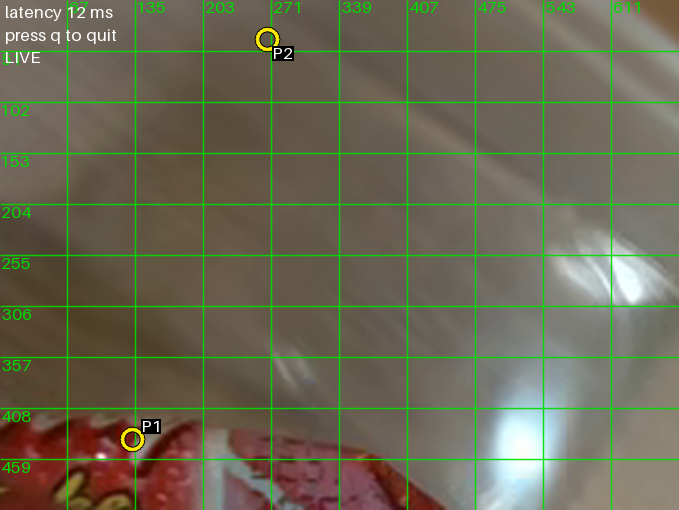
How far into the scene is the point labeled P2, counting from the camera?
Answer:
About 0.296 metres.
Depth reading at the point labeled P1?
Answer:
Somewhere near 0.127 metres.
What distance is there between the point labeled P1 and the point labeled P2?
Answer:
Just about 0.187 metres.
